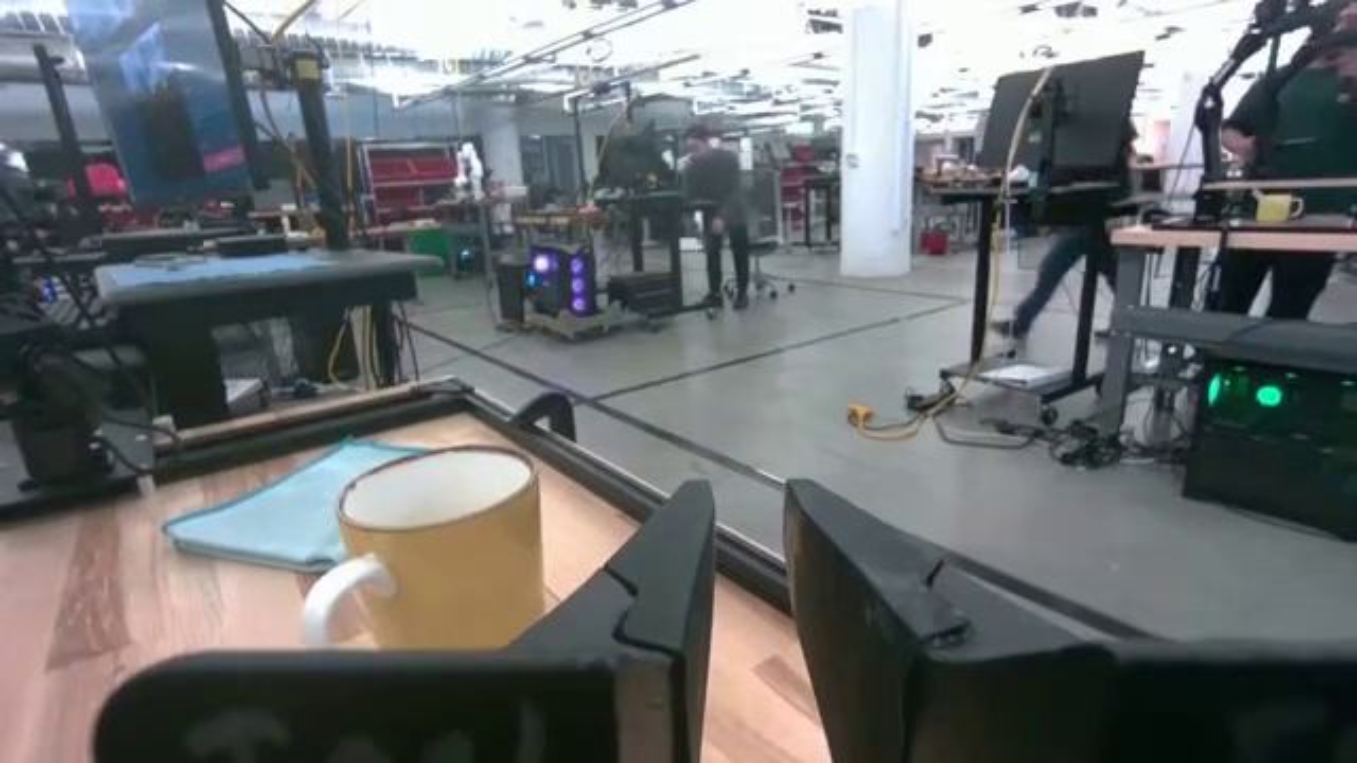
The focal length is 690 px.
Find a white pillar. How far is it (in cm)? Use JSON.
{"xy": [878, 115], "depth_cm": 500.5}
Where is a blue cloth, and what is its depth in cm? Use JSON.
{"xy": [270, 528], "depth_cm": 53.5}
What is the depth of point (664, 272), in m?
4.875
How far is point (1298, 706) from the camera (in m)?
0.035
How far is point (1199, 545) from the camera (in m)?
1.972
